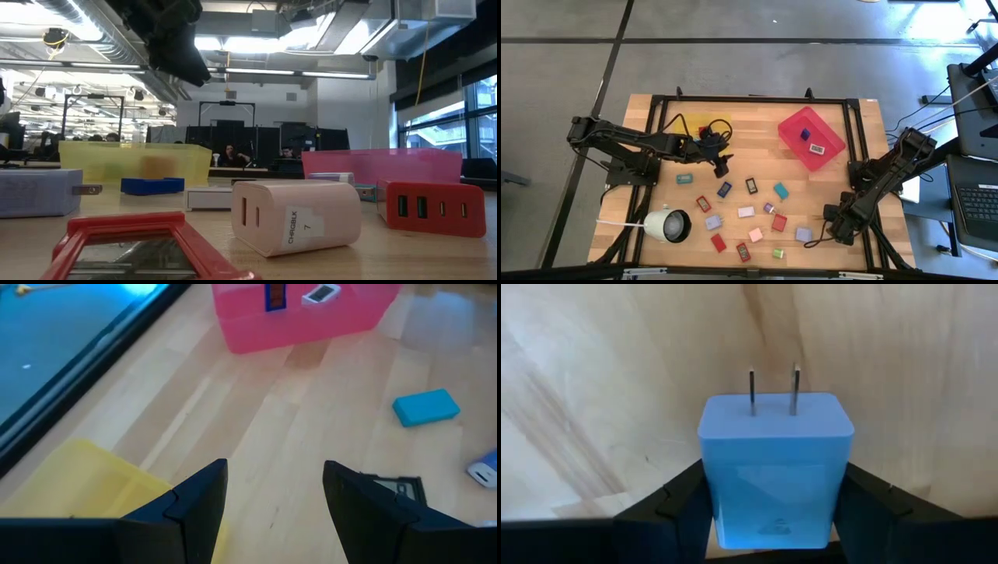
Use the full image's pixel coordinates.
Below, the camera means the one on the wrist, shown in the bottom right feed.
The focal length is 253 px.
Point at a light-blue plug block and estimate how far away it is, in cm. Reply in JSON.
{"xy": [773, 470], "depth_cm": 7.9}
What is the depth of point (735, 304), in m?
0.078
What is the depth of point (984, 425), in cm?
9.7
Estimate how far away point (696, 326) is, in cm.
8.2
